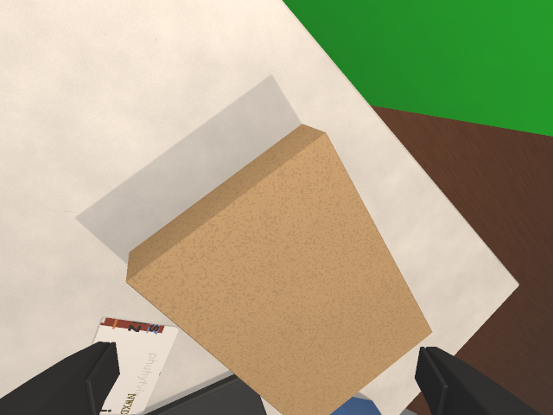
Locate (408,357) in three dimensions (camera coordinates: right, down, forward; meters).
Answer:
(0.142, 0.161, 0.367)

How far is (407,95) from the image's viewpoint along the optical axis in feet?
2.19

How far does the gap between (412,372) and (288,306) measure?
0.23 m

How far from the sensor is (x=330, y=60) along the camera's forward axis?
8.78 inches

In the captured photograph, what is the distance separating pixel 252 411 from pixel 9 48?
1.034 feet

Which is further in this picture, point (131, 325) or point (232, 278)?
point (131, 325)

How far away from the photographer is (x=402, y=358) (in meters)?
0.36

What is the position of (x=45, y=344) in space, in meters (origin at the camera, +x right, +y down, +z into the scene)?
(-0.155, 0.092, 0.229)

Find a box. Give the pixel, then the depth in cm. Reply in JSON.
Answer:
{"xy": [284, 279], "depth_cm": 22.8}

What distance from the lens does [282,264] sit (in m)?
0.22

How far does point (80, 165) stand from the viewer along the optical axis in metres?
0.20

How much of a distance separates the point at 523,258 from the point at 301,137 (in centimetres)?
214.8

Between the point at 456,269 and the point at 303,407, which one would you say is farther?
the point at 456,269

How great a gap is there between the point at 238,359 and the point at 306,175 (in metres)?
0.14

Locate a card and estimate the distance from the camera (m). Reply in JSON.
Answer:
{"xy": [135, 361], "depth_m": 0.256}

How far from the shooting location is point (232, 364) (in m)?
0.24

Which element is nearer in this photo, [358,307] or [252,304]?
[252,304]

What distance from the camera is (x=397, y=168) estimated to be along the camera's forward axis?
271 mm

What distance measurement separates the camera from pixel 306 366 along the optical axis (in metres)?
0.27
